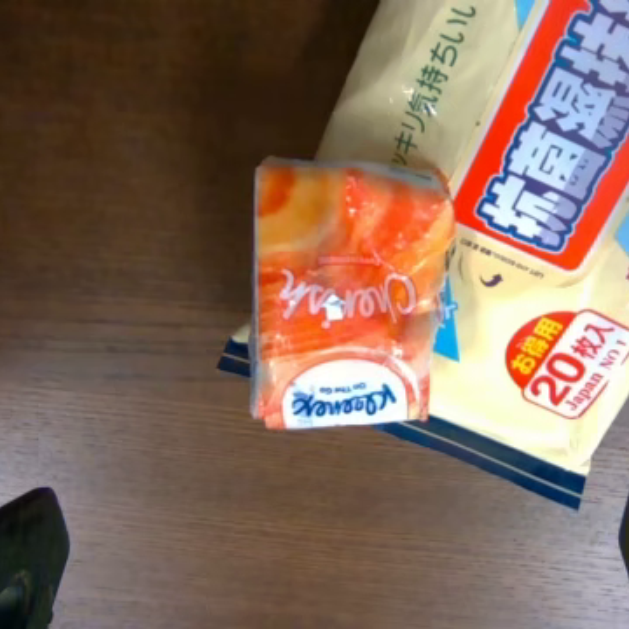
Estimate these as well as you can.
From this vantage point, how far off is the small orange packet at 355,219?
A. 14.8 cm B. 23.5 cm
A.
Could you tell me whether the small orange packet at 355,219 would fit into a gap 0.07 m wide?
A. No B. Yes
B.
